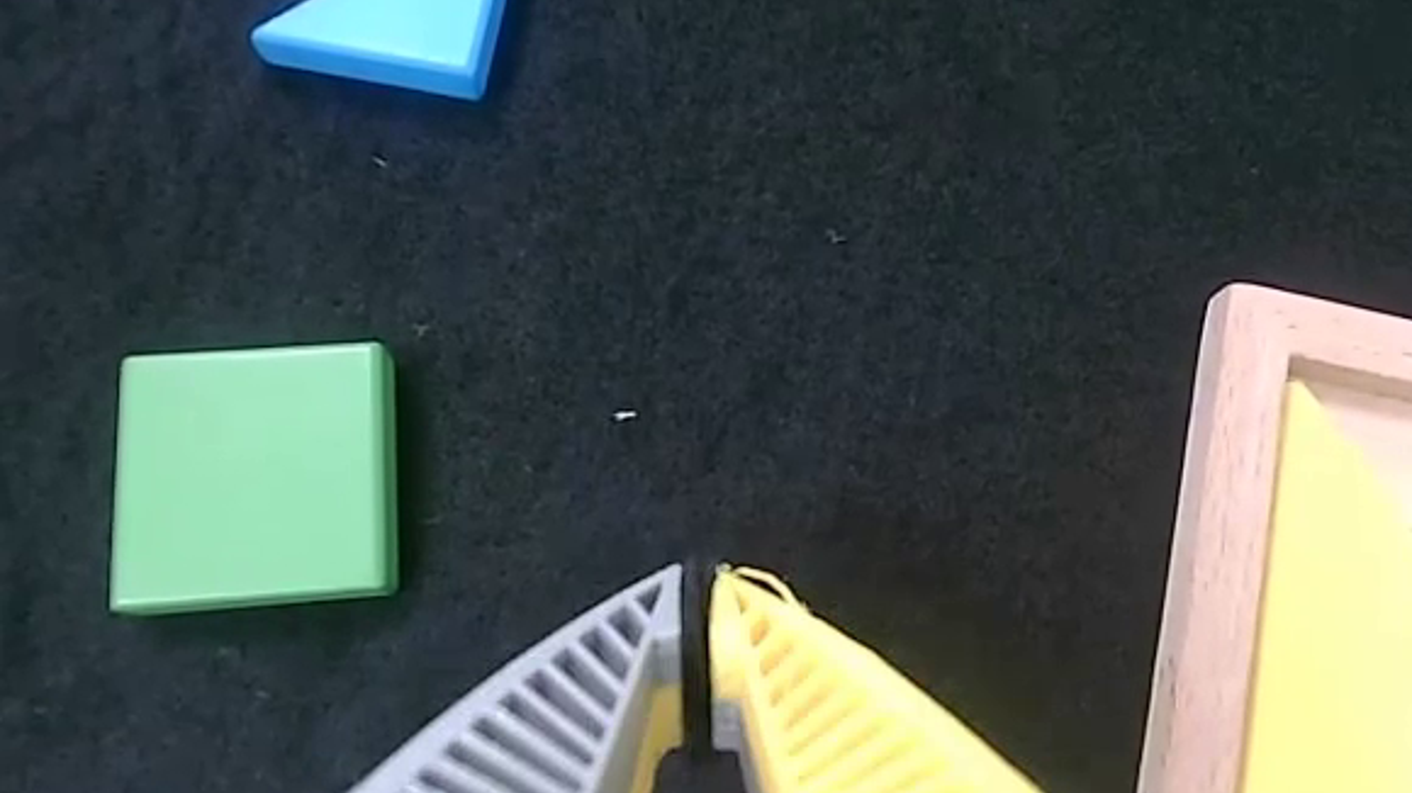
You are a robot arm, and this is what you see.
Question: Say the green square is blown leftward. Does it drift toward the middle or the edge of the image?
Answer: the edge

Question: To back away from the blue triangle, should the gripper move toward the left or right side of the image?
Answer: right

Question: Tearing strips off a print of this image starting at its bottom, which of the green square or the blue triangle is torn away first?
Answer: the green square

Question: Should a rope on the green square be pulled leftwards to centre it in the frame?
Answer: no

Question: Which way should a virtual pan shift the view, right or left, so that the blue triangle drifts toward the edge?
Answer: right

